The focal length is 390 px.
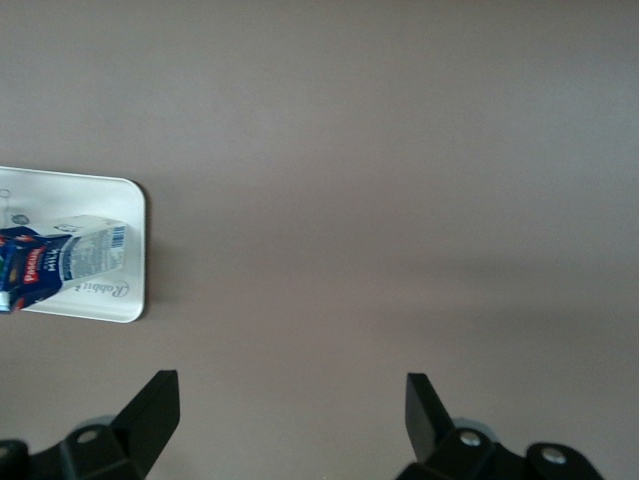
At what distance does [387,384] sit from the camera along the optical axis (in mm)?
585

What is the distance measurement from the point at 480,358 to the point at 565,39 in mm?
439

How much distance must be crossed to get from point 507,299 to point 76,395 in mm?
701

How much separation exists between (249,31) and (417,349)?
1.653ft

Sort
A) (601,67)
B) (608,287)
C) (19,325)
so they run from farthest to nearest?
(19,325) → (608,287) → (601,67)

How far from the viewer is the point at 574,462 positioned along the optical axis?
9.3 cm

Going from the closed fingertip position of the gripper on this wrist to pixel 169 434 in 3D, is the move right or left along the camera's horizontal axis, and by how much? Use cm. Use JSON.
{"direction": "left", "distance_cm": 4.4}

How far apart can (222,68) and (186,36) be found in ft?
0.211

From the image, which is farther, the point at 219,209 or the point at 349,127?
the point at 219,209

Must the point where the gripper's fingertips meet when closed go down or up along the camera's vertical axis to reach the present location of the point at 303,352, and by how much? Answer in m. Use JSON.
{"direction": "down", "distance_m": 0.109}

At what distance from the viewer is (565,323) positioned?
0.544m

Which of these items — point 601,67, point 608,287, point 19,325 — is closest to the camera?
point 601,67

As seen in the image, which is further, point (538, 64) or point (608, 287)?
point (608, 287)

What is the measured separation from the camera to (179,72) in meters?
0.530

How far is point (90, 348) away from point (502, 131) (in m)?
0.699

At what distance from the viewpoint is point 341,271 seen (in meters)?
0.560

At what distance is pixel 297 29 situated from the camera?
0.507m

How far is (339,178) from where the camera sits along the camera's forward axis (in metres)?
0.536

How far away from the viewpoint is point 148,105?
54.1 centimetres

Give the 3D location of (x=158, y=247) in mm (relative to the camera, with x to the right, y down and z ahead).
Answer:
(-246, 9, 579)

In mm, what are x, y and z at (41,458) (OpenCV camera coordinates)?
(-76, 59, 105)

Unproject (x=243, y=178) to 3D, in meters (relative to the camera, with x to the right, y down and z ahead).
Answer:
(-0.112, -0.089, 0.548)

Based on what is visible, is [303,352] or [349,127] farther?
[303,352]

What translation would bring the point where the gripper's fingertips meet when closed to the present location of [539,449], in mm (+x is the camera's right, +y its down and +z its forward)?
(67, -6, -65)

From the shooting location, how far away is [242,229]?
0.562 meters

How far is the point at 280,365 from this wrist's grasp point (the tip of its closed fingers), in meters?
0.454

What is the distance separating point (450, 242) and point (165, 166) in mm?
421
